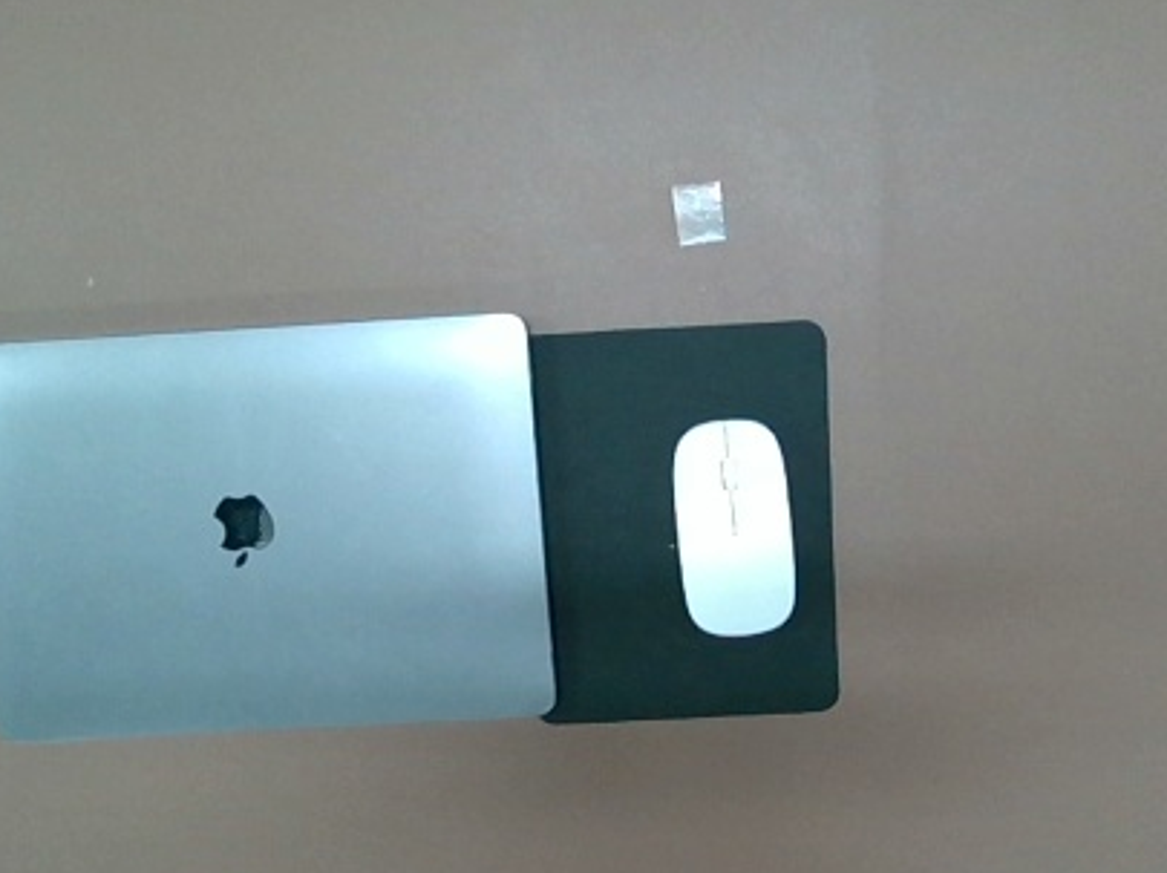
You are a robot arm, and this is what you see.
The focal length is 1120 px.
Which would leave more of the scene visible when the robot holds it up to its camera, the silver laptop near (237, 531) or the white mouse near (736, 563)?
the white mouse
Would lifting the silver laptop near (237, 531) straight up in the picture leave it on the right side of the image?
no
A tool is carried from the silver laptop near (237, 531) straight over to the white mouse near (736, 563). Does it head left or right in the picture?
right
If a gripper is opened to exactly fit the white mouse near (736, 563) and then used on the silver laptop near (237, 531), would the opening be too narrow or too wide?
too narrow
